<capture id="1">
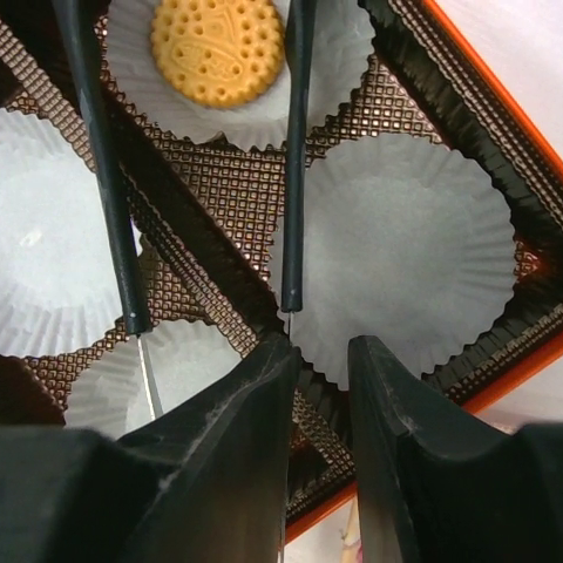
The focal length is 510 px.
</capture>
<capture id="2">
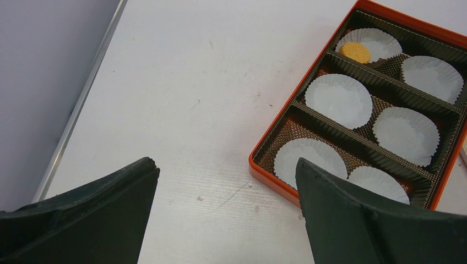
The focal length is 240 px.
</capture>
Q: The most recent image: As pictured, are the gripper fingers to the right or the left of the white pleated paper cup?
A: left
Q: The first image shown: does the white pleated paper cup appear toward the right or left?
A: right
